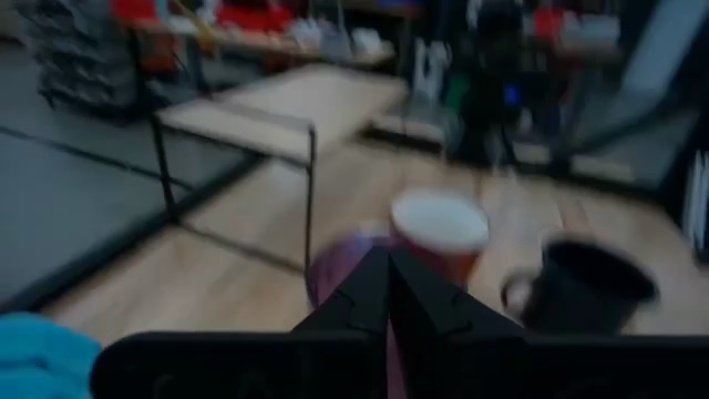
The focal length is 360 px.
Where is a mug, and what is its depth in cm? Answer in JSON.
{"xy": [562, 304], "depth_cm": 33.3}
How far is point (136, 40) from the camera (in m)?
2.55
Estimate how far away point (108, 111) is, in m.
2.69
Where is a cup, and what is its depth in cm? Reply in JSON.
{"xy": [437, 220], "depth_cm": 33.5}
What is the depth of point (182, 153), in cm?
239.8
